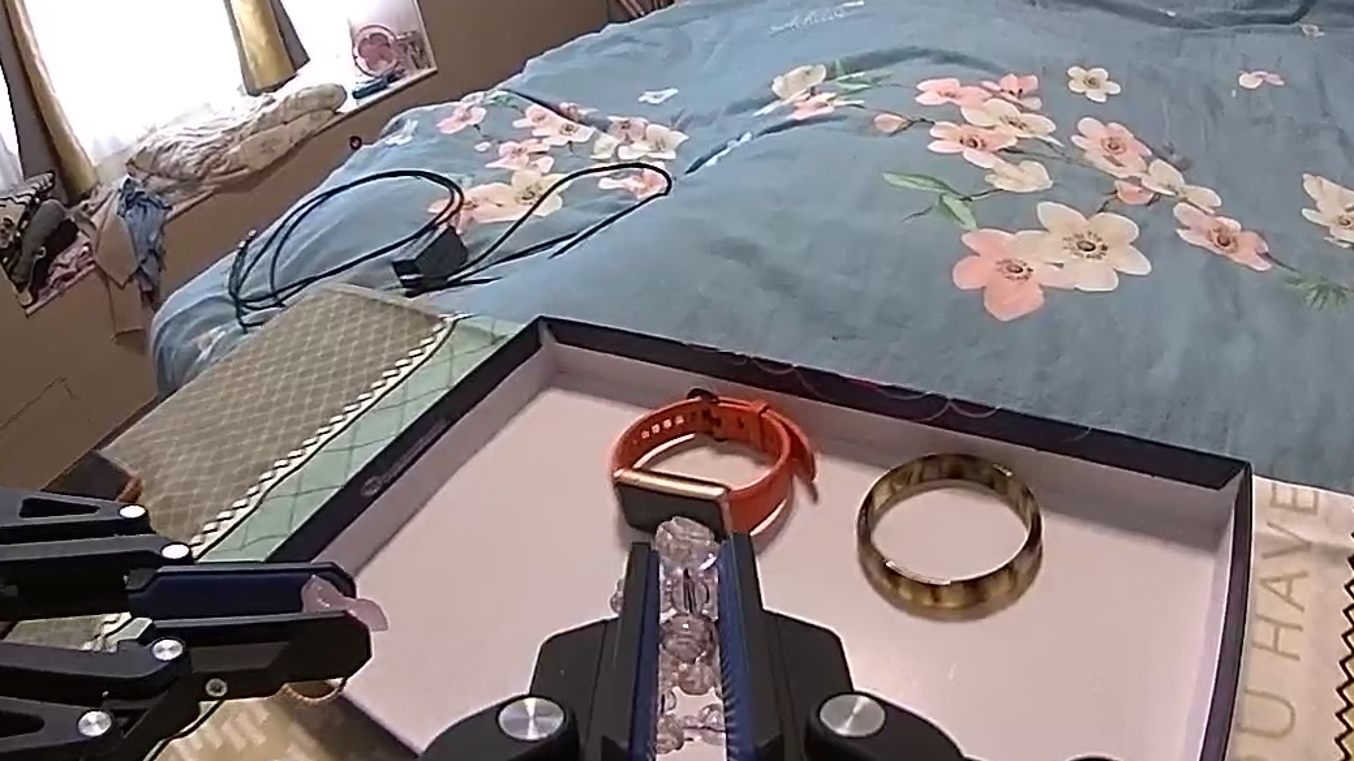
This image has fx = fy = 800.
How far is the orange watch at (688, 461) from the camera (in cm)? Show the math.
Real span: about 7.5 cm
Edge pixels: (611, 456), (816, 470)
Apparent span = sqrt((816 - 611)^2 + (470 - 456)^2) = 205 px
Distance from the camera = focal length * real span / apparent span = 800 * 7.5 / 205 = 29.3 cm
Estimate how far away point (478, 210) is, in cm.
82.5
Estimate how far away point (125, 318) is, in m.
1.716
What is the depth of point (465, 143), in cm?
101.4
